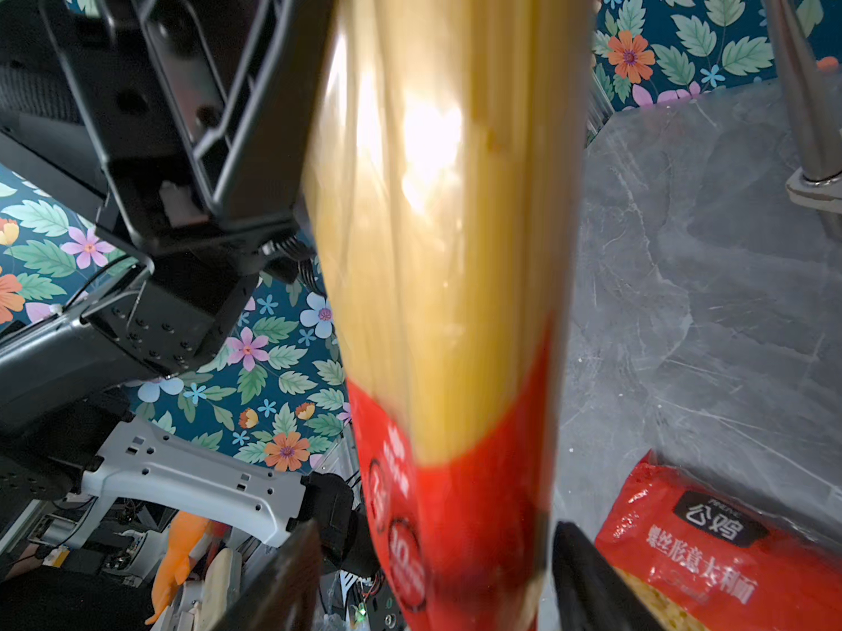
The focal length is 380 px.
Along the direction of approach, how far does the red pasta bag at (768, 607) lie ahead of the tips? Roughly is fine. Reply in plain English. The axial distance from the jaws to the red pasta bag at (768, 607) is 6 centimeters.
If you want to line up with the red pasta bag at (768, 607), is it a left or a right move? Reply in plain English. Relative to the gripper, the red pasta bag at (768, 607) is on the right.
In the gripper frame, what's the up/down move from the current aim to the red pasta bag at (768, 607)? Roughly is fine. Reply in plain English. The vertical component of the red pasta bag at (768, 607)'s offset from the gripper axis, in the wrist image, is 13 centimeters down.
